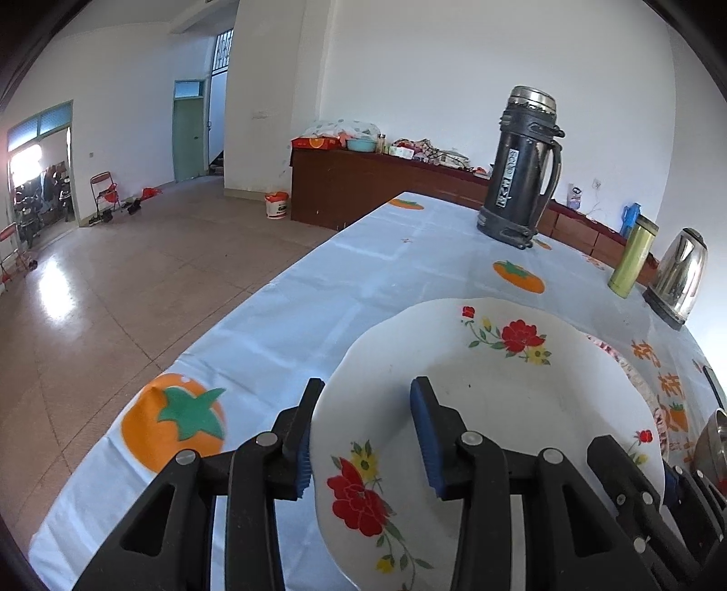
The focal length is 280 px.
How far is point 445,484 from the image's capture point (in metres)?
0.06

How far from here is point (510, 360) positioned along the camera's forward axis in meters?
0.14

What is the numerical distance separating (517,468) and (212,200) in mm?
4154

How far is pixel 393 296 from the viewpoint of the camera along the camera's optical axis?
289mm

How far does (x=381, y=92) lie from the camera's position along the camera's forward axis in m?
2.03

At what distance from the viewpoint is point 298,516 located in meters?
0.11

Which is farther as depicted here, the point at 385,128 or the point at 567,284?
the point at 385,128

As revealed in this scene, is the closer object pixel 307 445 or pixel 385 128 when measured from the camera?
pixel 307 445

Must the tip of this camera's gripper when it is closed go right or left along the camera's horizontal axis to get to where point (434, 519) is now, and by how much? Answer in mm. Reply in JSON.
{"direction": "right", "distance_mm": 28}

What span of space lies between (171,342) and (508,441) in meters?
1.60

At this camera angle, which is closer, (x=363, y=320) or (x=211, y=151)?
(x=363, y=320)

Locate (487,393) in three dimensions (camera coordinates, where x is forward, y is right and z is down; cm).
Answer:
(13.3, 6.4, 4.2)

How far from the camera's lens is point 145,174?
11.063 feet

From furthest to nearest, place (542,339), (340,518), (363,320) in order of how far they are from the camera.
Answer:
(363,320) → (542,339) → (340,518)

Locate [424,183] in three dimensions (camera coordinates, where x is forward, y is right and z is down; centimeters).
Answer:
(202.3, 46.2, -103.1)

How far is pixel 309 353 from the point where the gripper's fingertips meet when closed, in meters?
0.09

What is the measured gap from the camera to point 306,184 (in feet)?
7.94

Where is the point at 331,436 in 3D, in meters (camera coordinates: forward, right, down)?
(0.090, -0.012, 0.043)

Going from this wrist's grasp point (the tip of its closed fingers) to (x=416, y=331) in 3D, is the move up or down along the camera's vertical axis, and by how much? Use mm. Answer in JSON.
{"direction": "up", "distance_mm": 26}

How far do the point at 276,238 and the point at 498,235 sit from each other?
86.37 inches

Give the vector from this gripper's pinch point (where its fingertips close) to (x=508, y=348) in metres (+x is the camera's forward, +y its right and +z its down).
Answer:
(0.015, 0.082, -0.015)

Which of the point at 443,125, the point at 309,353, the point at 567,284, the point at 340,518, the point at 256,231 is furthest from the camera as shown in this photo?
the point at 256,231

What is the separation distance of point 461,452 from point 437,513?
0.151 feet

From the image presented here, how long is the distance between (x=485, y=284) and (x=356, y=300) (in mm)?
176

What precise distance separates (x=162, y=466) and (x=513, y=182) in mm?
610

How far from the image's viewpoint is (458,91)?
1.77 m

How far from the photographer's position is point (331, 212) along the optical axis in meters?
2.49
